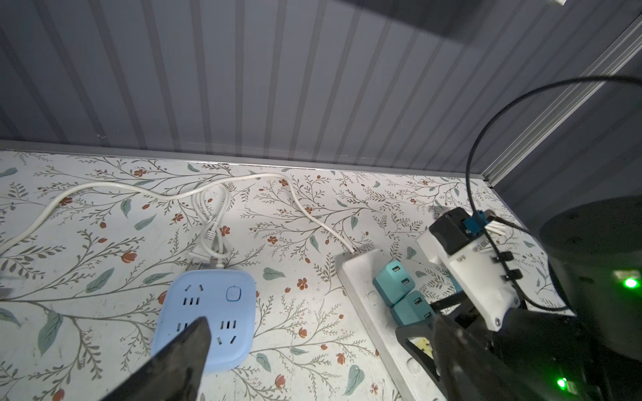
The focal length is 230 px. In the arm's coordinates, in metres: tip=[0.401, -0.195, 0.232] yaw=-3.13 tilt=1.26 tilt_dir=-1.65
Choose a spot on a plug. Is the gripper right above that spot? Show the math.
Plug: at (393, 281)
Where the gripper would land: (268, 398)
Gap right in the image ≈ 0.137 m
Gap up in the image ≈ 0.104 m
Image right, in the arm's axes = (cos(yaw), sin(yaw)) = (cos(-3.13), sin(-3.13)) = (-1.000, -0.012)
Image up, in the arm's axes = (-sin(yaw), cos(yaw)) = (0.012, -1.000)
Move = gap right × image right + gap up × image up = 0.137 × (-1.000, -0.012) + 0.104 × (0.012, -1.000) = (-0.136, -0.106) m
Goal = tip + move = (0.401, -0.195) + (-0.136, -0.106) = (0.265, -0.301) m
Distance to move = √((-0.136)² + (-0.106)²) = 0.172 m
Lined up (within 0.02 m)? 0.172 ≥ 0.02, so no
